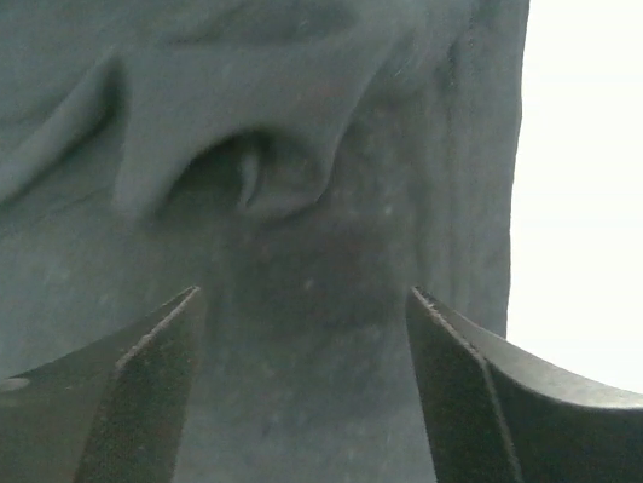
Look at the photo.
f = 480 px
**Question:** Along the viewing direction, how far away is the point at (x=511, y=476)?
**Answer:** About 0.07 meters.

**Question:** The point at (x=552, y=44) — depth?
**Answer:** Around 0.15 meters.

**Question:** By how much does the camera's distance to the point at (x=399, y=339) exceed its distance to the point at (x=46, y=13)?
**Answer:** It's 0.05 meters deeper.

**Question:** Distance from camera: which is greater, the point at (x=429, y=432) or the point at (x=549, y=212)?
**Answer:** The point at (x=549, y=212).

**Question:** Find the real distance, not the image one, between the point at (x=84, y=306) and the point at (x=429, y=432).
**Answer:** Straight line: 0.12 meters.

